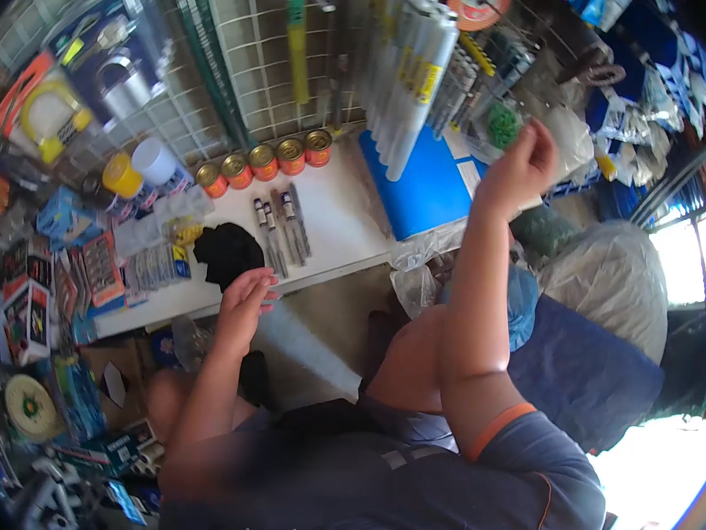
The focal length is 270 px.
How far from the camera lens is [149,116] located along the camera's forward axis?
30.7cm

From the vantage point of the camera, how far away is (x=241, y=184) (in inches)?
19.88

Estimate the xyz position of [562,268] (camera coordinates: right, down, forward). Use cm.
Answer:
(66.8, 1.5, 67.4)

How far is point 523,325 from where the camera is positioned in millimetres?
596

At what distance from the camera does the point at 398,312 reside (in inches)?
35.71

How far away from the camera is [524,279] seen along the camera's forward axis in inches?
25.29

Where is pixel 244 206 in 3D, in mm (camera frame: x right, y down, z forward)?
(-218, -117, 510)

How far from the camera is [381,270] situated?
0.935 metres

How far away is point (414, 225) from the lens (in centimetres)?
49.0

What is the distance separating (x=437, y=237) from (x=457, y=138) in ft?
0.747

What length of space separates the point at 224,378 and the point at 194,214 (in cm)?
31.4

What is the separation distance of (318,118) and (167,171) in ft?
1.092

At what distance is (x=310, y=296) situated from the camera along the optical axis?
2.822 ft

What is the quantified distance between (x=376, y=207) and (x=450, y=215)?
14.8cm

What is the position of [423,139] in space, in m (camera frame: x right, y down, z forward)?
(0.144, -0.253, 0.496)

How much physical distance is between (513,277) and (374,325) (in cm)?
45.9

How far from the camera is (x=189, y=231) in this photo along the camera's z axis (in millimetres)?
469
